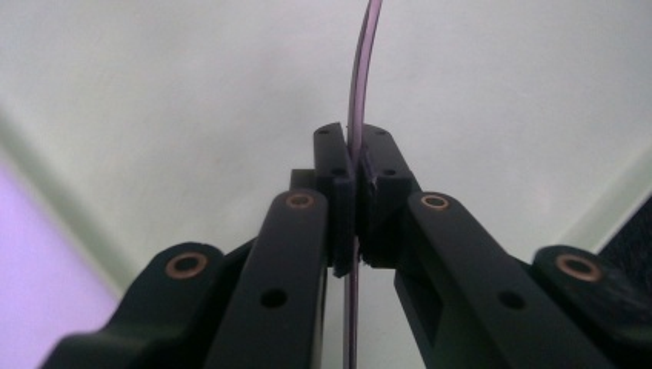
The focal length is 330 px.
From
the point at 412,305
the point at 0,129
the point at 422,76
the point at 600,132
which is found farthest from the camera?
the point at 600,132

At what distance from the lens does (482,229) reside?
0.071 m

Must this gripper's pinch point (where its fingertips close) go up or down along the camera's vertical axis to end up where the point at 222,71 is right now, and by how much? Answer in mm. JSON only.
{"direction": "up", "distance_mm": 43}

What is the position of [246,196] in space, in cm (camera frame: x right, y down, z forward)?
(-3.3, 0.5, 13.8)

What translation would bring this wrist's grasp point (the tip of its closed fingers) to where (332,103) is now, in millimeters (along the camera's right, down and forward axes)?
(-2, -32, 42)

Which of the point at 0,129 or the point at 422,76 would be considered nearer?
the point at 0,129

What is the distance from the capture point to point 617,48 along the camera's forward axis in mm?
191

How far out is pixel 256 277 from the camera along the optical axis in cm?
5.8

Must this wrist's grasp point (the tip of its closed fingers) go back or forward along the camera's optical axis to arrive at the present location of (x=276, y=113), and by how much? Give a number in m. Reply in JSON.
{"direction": "forward", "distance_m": 0.036}

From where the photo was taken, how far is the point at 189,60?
0.137 m

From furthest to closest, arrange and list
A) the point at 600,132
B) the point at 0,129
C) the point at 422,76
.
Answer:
the point at 600,132, the point at 422,76, the point at 0,129

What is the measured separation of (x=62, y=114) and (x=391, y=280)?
0.148m

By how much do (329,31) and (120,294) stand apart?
0.140 metres

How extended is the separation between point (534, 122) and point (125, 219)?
197 mm

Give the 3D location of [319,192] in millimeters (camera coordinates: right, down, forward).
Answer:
(-2, 2, 87)

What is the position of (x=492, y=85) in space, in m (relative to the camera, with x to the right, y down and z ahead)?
(0.085, -0.051, 0.170)

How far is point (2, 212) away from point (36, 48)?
0.204 feet

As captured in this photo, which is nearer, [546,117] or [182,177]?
[182,177]

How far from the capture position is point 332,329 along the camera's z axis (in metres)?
0.142

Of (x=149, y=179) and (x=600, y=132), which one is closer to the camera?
(x=149, y=179)

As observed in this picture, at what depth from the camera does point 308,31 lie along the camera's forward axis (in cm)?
14.9

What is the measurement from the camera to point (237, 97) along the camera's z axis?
0.459 feet

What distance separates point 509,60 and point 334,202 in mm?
146

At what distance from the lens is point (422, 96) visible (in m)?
0.160

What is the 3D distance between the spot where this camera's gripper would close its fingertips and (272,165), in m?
0.043

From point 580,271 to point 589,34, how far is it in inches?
7.48

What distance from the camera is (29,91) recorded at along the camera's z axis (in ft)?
0.403
